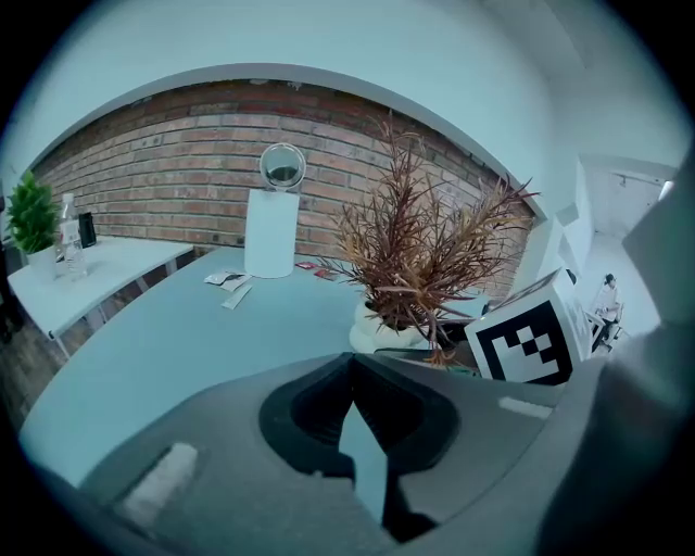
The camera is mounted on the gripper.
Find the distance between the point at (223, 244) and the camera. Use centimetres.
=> The point at (223, 244) sits about 54.5 cm away.
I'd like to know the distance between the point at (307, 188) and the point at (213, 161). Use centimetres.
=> I get 38.2 cm.
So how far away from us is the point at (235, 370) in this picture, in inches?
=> Estimated at 6.2 in.
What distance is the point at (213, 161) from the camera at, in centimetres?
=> The point at (213, 161) sits about 42.4 cm away.
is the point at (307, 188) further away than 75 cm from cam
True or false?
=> false
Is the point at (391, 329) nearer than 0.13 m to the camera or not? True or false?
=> false
